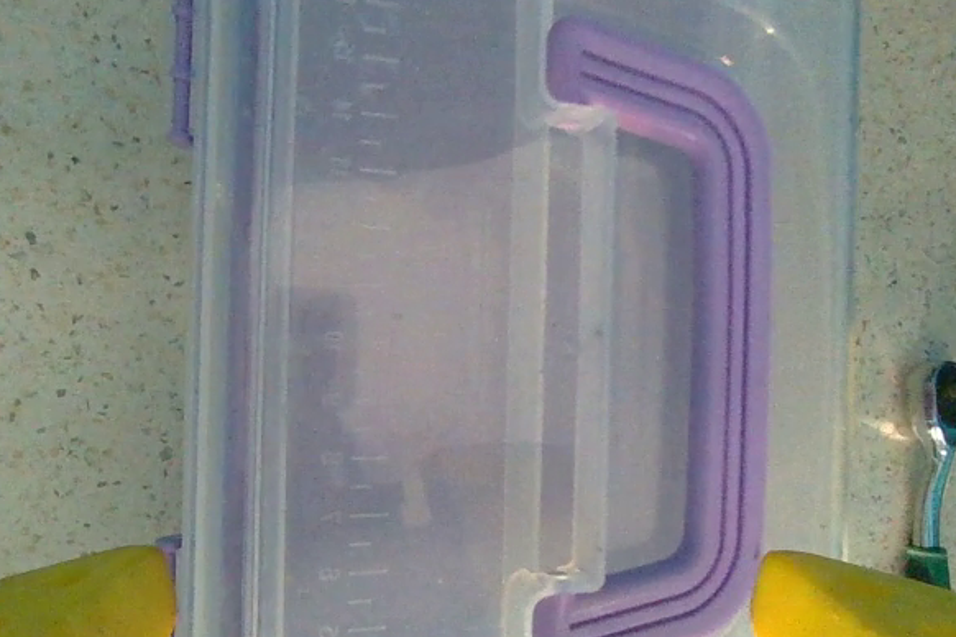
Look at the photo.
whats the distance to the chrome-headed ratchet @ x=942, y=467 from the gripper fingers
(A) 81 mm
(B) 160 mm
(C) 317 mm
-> (C)
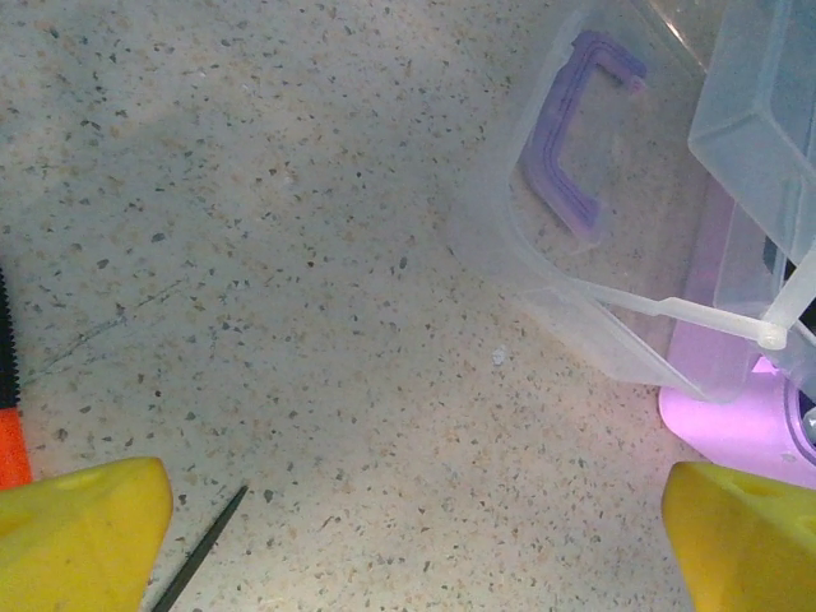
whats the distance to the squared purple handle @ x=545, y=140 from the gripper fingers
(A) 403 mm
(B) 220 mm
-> (B)
